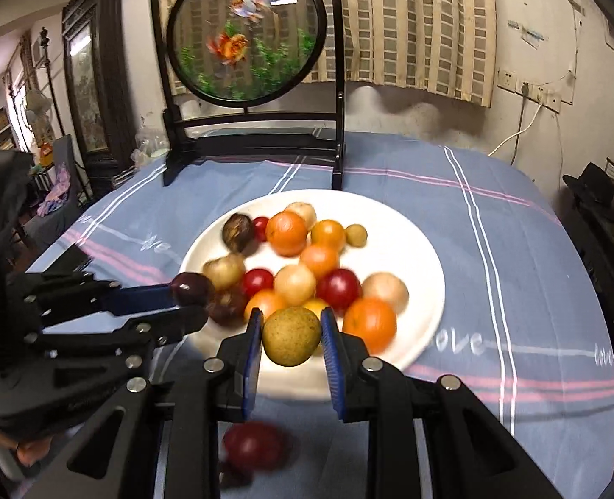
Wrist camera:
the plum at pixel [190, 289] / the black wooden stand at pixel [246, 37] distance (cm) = 42
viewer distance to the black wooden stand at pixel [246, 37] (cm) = 32
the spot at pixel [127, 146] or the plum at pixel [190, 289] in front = plum at pixel [190, 289]
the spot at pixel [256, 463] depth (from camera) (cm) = 12
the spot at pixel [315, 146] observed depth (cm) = 44
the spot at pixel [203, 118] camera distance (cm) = 44
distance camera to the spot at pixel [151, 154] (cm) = 117
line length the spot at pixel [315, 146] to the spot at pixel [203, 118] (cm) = 23
